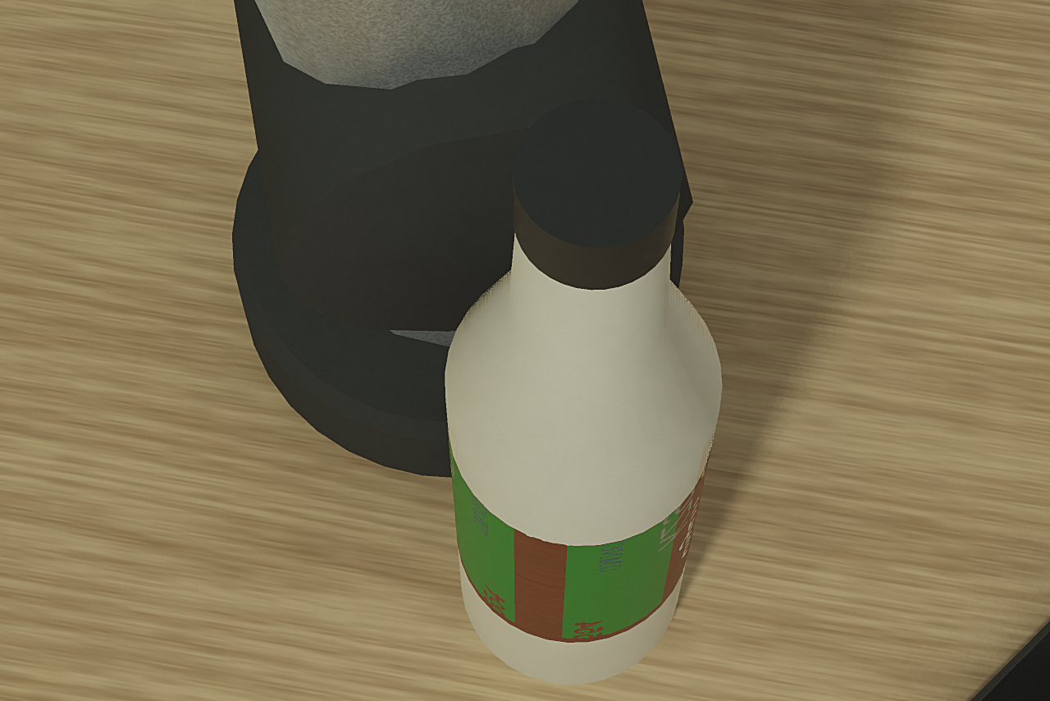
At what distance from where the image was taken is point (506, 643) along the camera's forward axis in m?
0.564

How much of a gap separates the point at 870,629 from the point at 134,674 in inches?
7.86

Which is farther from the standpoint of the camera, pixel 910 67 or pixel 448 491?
pixel 910 67

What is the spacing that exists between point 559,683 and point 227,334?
140 millimetres

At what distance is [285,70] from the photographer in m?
0.479

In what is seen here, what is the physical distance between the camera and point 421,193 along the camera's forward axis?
46.7cm

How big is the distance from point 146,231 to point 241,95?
5.3cm

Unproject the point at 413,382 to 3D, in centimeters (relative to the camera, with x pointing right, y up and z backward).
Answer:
(-3.0, -0.8, -57.8)

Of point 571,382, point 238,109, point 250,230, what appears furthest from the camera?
point 238,109

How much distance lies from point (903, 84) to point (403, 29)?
26.1 cm

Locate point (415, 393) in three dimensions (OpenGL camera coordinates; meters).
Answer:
(-0.029, -0.012, -0.576)

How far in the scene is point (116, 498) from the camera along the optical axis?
60.1cm

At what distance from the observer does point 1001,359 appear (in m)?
0.619

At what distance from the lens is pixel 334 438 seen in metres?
0.601

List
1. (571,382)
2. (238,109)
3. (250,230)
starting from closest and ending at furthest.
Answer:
(571,382) < (250,230) < (238,109)

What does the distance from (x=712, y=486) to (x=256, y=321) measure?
0.135 metres

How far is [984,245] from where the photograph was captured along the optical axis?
63.4 cm

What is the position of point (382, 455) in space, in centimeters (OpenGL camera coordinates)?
(-3.9, -2.9, -59.3)

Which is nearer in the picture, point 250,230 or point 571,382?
point 571,382

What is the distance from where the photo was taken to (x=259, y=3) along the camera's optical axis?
455 millimetres

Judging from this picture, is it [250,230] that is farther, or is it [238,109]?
[238,109]

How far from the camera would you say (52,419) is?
611 mm

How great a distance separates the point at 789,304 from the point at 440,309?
0.143 m
